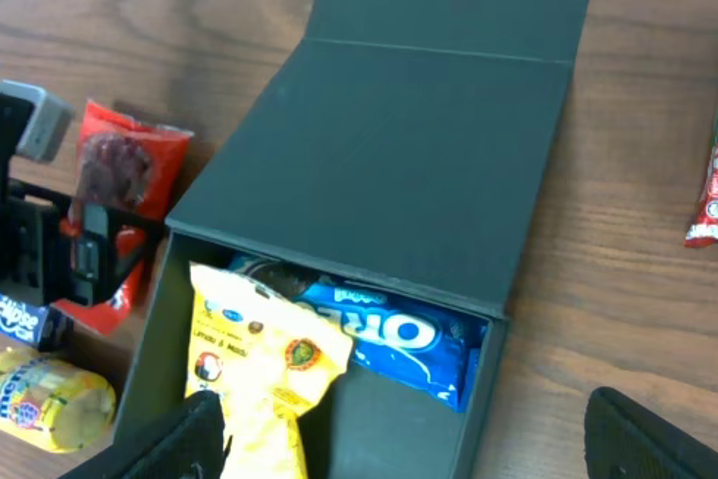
Question: My fingers vs the yellow bottle near (38, 398): how far apart, left to right?
Answer: 249 millimeters to the left

Question: Give the distance from the end effector fingertips to the red foil packet near (129, 150).
Answer: 361 millimeters

Question: fingertips to the yellow bottle near (38, 398), forward component along the approach axis only?
Answer: 180 millimeters

